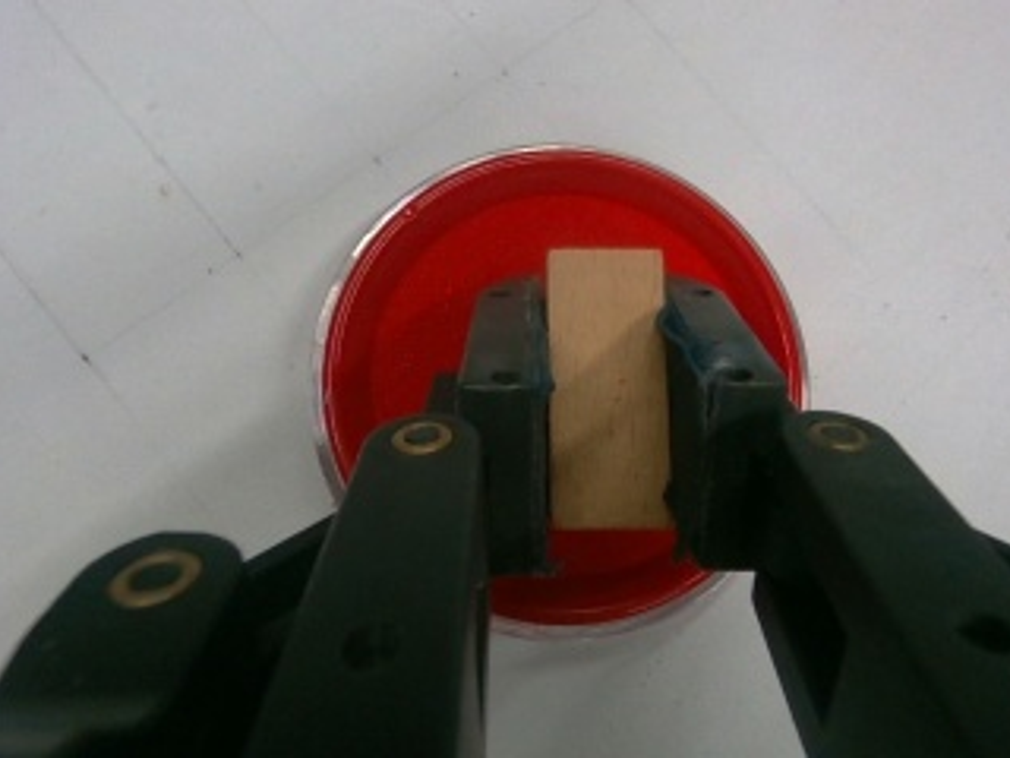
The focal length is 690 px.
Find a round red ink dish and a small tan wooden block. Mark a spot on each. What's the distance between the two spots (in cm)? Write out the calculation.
Round red ink dish: pixel (528, 200), depth ≈ 11.4 cm
Small tan wooden block: pixel (607, 282), depth ≈ 9.5 cm
Difference across the image ≈ 2.0 cm
Depth difference = 11.4 - 9.5 = 1.9 cm
Distance = √(difference across the image² + depth difference²) = √(2.0² + 1.9²) = 2.8 cm
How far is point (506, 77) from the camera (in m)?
0.130
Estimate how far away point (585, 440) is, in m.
0.095
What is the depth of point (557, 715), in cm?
11.3
